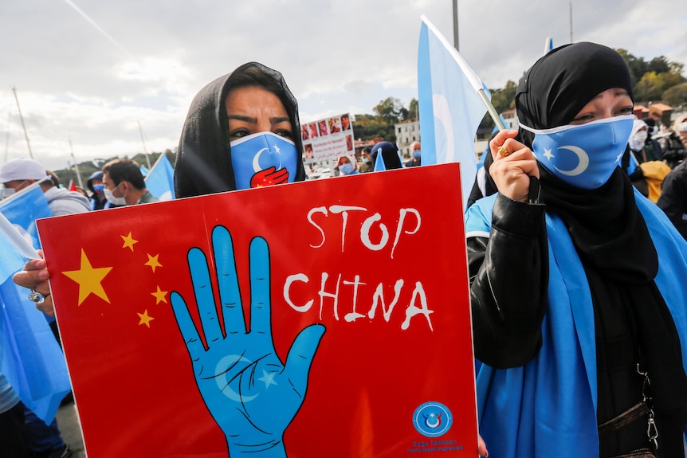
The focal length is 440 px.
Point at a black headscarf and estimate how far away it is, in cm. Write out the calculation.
Location: (214, 132)
Endpoints: (176, 194), (275, 70)
Size in pixels = √((275 - 176)² + (194 - 70)²) = 159 px
Real size ≈ 26.8 cm
Depth = focal length × real size / size in pixels = 440 × 26.8 / 159 = 74.2 cm
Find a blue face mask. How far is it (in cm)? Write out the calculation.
Location: (583, 150)
Endpoints: (536, 158), (626, 142)
Size in pixels = √((626 - 536)² + (158 - 142)²) = 91 px
Real size ≈ 13.8 cm
Depth = focal length × real size / size in pixels = 440 × 13.8 / 91 = 66.7 cm
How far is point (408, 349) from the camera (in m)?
0.545
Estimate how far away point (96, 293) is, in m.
0.567
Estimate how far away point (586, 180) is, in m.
0.681
